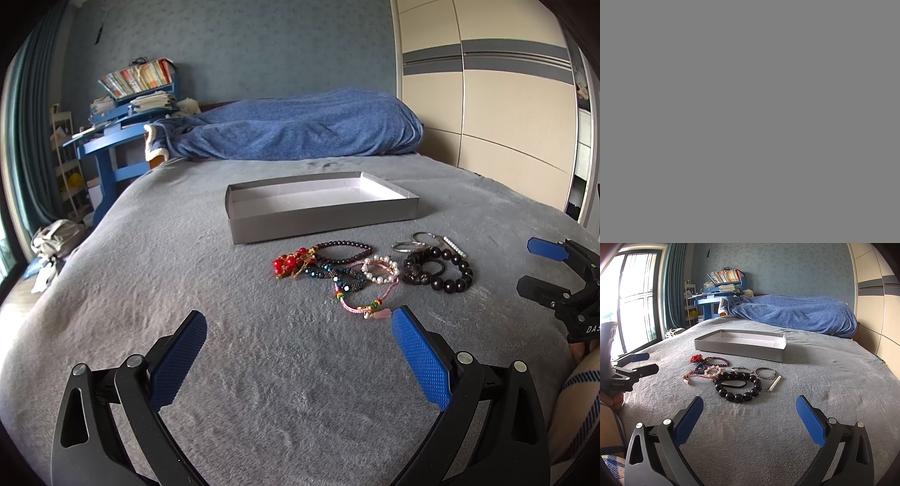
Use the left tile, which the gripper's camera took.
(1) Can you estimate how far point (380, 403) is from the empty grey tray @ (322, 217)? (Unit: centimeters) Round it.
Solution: 23 cm
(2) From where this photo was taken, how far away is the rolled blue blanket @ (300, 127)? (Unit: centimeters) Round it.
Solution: 97 cm
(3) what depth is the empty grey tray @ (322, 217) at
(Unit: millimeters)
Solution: 294 mm
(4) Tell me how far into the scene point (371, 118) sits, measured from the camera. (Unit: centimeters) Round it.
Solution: 98 cm
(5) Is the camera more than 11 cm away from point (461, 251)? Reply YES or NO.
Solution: YES
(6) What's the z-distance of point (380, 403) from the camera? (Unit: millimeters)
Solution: 111 mm
